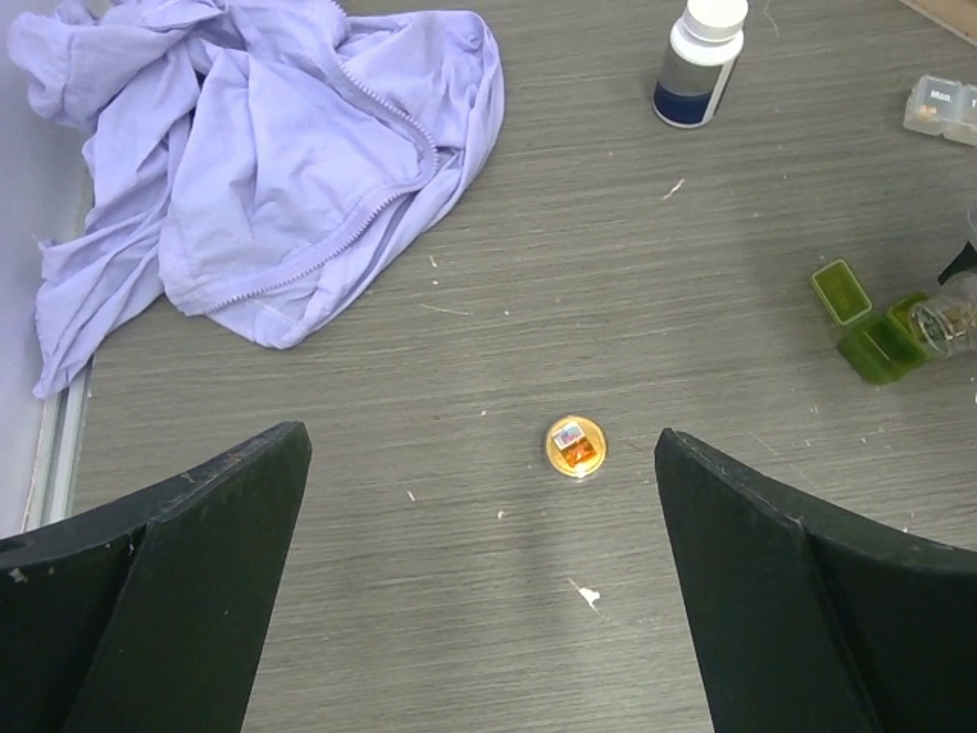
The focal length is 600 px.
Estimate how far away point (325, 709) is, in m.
0.332
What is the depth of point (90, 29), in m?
0.347
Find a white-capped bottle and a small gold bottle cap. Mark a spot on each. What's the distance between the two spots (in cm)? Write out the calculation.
White-capped bottle: pixel (707, 34), depth ≈ 38.7 cm
Small gold bottle cap: pixel (574, 439), depth ≈ 36.3 cm
Offset in the image plane ≈ 27.7 cm
Depth offset = 38.7 − 36.3 = 2.4 cm
Total distance = √(offset in the image plane² + depth offset²) = √(27.7² + 2.4²) = 27.8 cm
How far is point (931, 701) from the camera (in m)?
0.062
